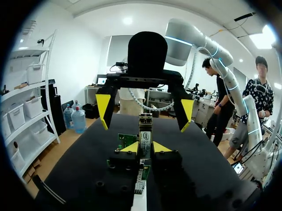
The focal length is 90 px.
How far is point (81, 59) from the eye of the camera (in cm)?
183.9

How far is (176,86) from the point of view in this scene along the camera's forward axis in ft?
0.478

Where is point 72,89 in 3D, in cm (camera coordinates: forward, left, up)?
(180.7, 187.0, 47.6)

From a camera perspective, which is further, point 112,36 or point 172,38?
point 112,36

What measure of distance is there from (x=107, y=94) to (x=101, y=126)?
0.432 m

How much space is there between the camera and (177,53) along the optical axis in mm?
241

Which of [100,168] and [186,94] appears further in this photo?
[100,168]

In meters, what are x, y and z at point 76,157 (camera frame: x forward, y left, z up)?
(0.229, 0.246, -0.181)

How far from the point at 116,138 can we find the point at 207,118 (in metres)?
1.907

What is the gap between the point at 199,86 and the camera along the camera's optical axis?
2768 millimetres

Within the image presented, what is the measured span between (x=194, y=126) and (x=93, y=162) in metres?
0.629

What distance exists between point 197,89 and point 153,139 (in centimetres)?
219.1

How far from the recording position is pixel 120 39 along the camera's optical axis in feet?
8.204

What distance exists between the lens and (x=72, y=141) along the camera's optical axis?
1.131 m

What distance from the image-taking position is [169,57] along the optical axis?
26.1cm

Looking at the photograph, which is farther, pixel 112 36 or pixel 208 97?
pixel 112 36

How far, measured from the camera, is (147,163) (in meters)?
0.281
